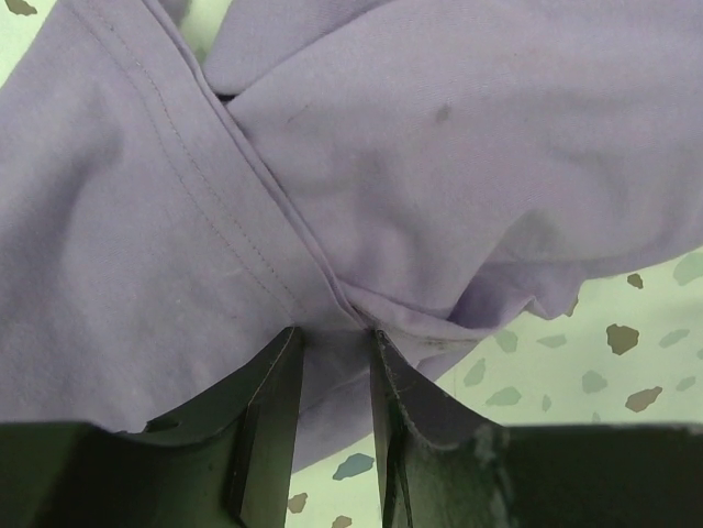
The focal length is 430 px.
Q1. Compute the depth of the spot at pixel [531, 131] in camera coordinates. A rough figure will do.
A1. 5 inches

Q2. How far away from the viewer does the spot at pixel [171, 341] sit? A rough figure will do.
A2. 6 inches

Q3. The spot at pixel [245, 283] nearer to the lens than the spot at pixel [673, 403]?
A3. yep

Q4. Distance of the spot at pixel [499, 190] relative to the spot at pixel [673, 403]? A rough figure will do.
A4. 7 inches

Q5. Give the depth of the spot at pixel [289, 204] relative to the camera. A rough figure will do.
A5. 5 inches

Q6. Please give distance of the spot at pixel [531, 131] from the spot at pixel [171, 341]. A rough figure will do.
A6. 5 inches

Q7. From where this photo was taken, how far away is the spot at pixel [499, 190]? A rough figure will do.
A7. 5 inches

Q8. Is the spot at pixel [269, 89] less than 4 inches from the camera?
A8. nope

